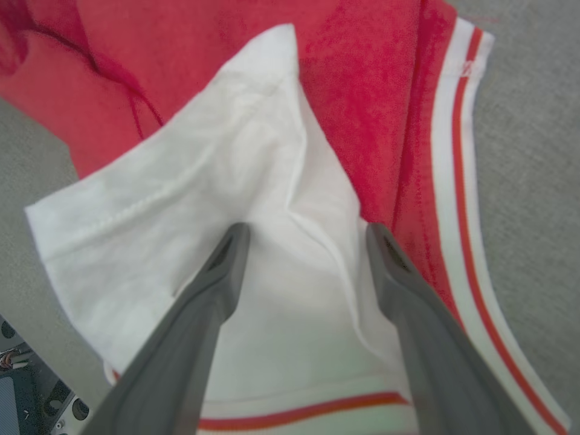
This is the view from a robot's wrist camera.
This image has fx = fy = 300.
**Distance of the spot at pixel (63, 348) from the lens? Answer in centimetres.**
15

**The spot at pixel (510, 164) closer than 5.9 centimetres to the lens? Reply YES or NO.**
NO

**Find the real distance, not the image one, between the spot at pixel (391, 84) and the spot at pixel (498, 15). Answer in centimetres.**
6

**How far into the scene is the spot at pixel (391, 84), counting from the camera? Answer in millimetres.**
109

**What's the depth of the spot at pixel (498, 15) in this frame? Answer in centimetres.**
12

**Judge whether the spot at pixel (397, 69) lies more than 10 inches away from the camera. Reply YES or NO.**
NO

